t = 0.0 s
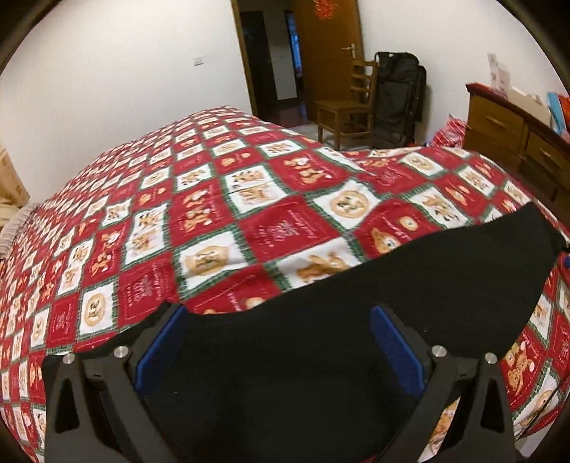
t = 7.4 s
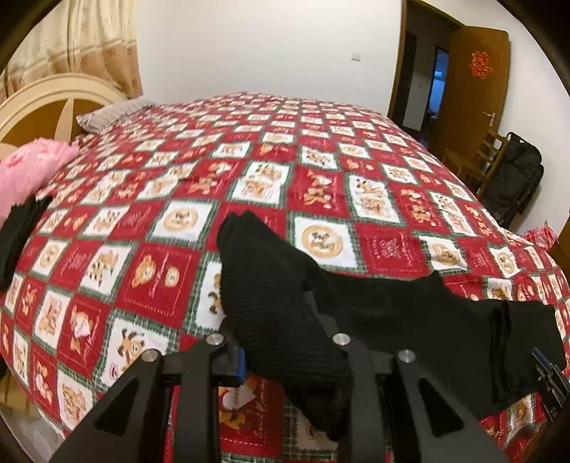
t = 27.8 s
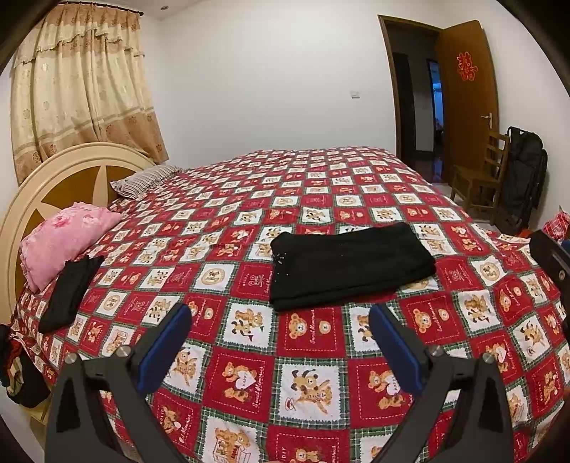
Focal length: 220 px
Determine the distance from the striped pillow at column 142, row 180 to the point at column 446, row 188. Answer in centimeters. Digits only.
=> 314.4
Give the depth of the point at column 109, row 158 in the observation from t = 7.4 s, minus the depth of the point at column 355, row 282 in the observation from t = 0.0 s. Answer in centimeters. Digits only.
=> 30.4
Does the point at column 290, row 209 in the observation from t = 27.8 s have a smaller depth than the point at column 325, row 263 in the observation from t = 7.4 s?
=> No.
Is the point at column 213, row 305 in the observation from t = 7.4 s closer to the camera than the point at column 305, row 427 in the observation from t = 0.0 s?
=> No.
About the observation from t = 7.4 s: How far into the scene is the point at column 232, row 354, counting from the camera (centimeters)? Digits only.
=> 7.5
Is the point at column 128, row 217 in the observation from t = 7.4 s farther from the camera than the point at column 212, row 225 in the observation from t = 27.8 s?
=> No.
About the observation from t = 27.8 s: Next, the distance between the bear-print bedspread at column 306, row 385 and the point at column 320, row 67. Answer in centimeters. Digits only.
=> 245.5
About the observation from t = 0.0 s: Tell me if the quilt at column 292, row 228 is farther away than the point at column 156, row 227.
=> No.
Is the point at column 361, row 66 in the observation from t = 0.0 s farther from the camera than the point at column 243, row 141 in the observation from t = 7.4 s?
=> Yes.
